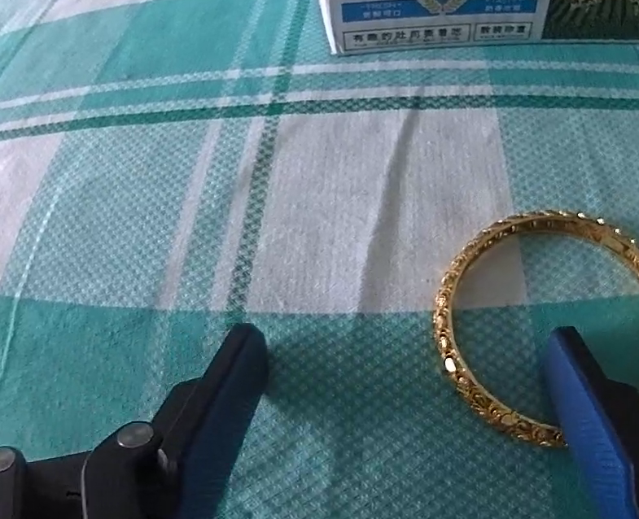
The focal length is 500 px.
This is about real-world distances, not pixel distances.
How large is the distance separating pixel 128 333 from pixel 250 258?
0.042 metres

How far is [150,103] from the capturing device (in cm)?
18.8

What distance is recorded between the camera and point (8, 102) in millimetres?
208

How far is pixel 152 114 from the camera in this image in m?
0.184

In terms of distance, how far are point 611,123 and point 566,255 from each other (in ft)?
0.205

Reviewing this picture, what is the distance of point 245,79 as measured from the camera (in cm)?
18.8

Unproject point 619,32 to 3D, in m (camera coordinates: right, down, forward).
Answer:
(0.126, -0.096, 0.171)

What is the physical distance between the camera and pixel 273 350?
0.129 metres

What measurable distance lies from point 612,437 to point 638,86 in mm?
154

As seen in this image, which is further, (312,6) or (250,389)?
(312,6)

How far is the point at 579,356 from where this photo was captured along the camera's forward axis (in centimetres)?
9.6

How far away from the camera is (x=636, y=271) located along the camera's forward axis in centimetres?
12.3

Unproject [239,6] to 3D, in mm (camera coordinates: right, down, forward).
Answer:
(-42, -119, 218)

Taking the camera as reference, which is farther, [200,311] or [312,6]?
[312,6]

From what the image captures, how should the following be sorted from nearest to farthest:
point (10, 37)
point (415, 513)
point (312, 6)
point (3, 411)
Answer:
1. point (415, 513)
2. point (3, 411)
3. point (312, 6)
4. point (10, 37)

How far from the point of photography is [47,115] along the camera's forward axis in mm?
196

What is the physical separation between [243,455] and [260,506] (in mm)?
13

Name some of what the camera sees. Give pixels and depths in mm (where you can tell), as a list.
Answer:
- checked bedspread [82, 158]: 178 mm
- gold bangle [558, 329]
